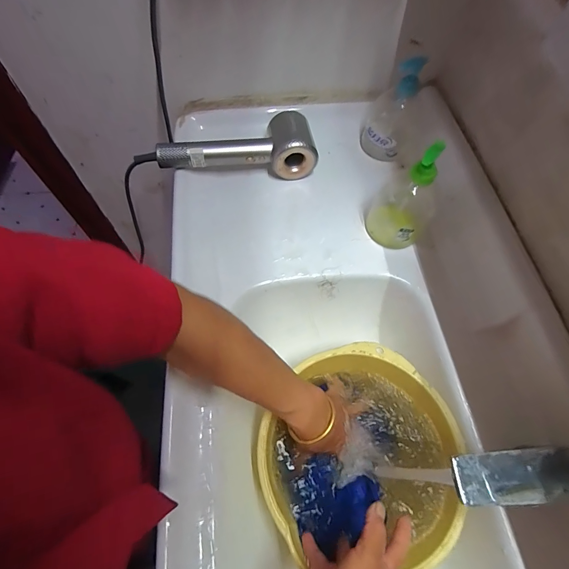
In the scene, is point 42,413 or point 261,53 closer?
point 42,413

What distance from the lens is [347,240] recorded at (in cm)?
53.2

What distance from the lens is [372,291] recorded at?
529 mm

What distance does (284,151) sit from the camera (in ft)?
1.729

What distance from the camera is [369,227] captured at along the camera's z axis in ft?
1.756

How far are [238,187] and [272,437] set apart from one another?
0.389m

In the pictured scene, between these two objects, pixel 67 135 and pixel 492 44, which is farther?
pixel 67 135

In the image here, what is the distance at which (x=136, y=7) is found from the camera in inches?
26.66

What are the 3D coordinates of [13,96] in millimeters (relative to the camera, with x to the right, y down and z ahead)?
(-490, -341, 603)

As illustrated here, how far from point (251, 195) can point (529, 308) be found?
16.65 inches

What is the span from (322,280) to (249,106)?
368mm

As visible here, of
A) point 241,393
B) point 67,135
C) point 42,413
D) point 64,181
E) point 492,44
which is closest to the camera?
point 42,413

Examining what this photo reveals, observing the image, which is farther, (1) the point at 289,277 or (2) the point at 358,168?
(2) the point at 358,168

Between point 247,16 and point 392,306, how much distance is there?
1.649 ft

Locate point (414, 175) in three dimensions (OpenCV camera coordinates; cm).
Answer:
(16.5, -13.9, 43.5)

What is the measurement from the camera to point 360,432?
1.463ft

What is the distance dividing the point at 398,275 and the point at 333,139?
0.288m

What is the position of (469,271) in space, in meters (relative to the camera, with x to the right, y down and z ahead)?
(0.263, -0.018, 0.489)

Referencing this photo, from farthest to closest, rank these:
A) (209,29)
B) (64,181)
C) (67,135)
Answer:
(64,181) > (67,135) > (209,29)

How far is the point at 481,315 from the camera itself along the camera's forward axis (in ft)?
1.532

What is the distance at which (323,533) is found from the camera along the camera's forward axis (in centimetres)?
39.3

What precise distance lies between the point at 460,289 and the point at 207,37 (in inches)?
22.39

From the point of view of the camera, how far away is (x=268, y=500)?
38.3cm
